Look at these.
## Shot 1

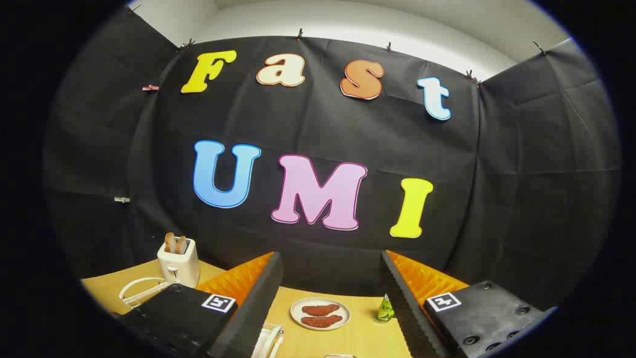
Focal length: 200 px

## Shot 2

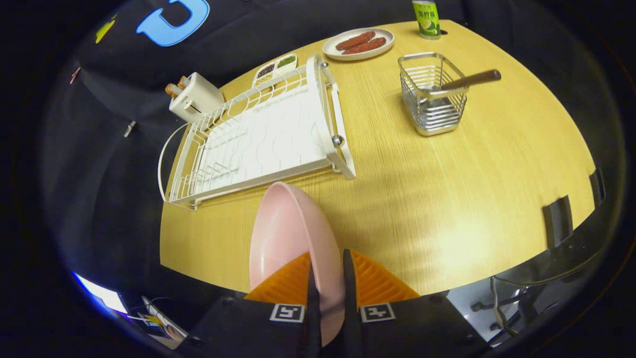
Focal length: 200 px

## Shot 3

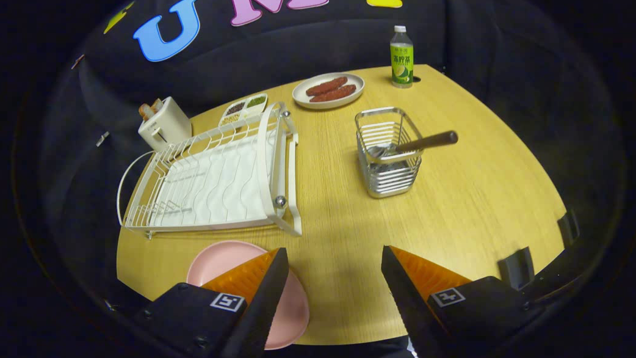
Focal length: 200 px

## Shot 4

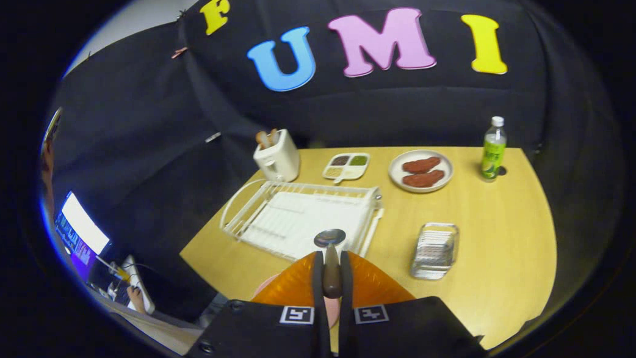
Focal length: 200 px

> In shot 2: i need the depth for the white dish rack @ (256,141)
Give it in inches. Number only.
15.6
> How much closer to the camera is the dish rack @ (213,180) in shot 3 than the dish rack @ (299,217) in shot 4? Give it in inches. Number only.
7.4
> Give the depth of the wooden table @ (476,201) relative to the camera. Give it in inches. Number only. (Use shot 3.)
8.9
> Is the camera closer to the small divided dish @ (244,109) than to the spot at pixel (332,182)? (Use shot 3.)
No.
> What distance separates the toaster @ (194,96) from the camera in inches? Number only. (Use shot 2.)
17.0
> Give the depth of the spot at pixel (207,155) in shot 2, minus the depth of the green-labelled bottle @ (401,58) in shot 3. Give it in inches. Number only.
3.7
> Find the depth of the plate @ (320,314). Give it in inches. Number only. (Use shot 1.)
20.0
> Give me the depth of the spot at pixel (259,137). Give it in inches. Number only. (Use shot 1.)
29.7
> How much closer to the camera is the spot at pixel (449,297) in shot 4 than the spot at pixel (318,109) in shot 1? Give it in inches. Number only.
20.1
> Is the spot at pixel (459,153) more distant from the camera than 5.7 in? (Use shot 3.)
Yes.
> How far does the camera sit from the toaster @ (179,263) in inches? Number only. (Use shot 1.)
18.1
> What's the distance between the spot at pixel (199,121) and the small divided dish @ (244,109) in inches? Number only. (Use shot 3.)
8.7
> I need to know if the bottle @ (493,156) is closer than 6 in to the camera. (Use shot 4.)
No.
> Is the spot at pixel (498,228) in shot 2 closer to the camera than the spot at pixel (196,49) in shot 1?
Yes.
